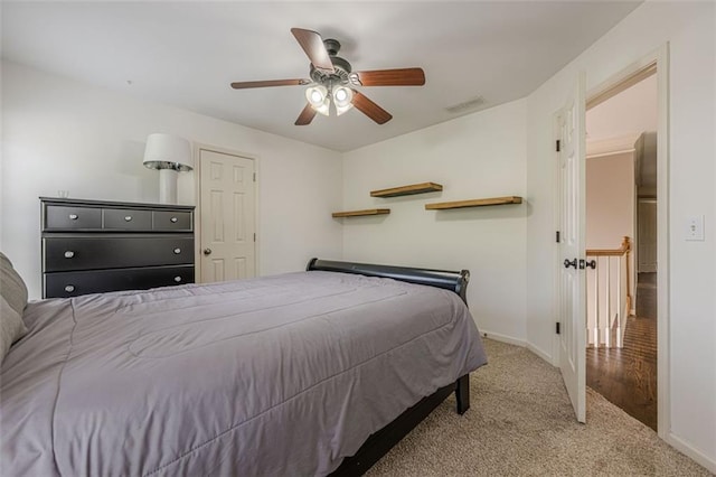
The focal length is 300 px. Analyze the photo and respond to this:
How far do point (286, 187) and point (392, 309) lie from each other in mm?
3163

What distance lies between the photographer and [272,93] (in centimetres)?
292

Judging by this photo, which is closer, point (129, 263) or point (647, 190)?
point (129, 263)

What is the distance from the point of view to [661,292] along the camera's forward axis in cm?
170

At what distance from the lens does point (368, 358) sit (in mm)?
1236

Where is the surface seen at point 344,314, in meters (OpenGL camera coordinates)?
(-0.06, -0.33, -1.32)

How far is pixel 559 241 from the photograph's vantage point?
8.41ft

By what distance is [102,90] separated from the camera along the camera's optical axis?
280 cm

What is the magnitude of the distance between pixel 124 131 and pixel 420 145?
323cm

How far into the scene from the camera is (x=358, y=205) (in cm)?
473

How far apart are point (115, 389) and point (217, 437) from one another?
0.27 meters

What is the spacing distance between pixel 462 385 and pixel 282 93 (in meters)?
2.88

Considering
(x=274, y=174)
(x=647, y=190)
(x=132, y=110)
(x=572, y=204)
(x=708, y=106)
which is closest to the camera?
(x=708, y=106)

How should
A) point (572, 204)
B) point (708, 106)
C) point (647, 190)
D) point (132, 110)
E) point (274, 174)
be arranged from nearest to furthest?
1. point (708, 106)
2. point (572, 204)
3. point (132, 110)
4. point (274, 174)
5. point (647, 190)

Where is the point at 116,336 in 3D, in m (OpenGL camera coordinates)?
(-0.80, -0.33, -1.01)

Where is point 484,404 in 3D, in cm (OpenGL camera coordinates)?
(85, -111, -204)

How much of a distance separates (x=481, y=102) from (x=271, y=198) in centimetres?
275

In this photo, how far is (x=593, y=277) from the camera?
11.5 feet

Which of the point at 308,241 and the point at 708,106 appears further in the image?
the point at 308,241

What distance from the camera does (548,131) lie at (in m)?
2.73

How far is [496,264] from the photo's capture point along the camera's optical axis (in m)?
3.31

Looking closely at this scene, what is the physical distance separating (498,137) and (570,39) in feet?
3.78
